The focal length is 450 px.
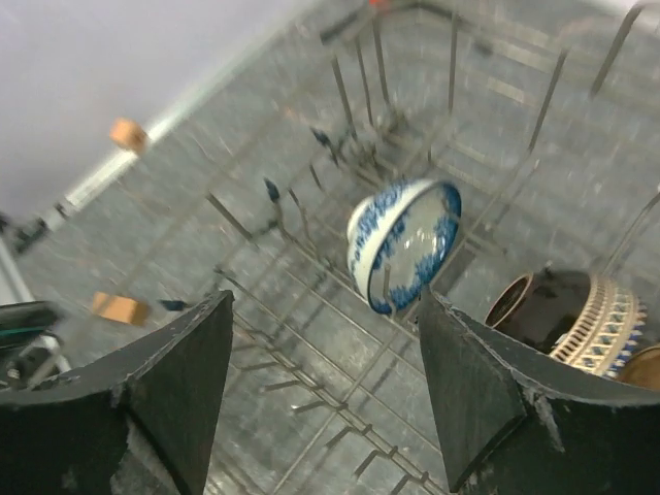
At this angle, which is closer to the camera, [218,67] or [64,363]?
[64,363]

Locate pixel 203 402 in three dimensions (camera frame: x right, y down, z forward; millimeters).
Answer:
(-32, 39, 113)

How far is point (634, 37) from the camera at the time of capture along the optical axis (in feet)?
1.567

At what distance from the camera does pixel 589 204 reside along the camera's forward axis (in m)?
0.423

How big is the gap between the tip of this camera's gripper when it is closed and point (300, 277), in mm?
311

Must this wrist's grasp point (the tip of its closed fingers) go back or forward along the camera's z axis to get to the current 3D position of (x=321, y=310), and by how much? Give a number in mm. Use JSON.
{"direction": "forward", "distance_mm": 292}

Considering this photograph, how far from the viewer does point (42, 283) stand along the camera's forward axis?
20.79 inches

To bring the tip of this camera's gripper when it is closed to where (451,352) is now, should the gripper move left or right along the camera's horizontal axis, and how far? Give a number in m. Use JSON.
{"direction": "right", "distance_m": 0.032}

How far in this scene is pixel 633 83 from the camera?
0.459 m

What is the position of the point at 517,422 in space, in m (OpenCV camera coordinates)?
(0.030, 0.028, 0.072)

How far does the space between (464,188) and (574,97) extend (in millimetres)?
155

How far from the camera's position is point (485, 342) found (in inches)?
3.79

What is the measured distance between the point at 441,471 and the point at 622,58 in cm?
45.8

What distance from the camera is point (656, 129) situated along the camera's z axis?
43.6cm

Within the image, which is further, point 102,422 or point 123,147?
point 123,147

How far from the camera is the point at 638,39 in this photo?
0.475 metres

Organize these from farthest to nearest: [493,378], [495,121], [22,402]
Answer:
[495,121] > [493,378] > [22,402]

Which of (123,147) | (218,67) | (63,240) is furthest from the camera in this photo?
(218,67)

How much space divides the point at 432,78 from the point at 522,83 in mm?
97

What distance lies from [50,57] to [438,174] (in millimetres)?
451

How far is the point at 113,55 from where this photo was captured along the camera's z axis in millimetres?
544

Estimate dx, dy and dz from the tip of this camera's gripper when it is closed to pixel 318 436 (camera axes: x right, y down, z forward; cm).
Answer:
(-0.9, 15.3, 25.0)

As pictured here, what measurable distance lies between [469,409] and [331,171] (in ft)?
1.377

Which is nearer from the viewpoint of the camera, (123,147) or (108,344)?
(108,344)

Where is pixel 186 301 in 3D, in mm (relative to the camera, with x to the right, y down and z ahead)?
(-154, 58, 478)

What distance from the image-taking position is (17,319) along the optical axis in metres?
0.185

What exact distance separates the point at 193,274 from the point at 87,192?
8.90 inches
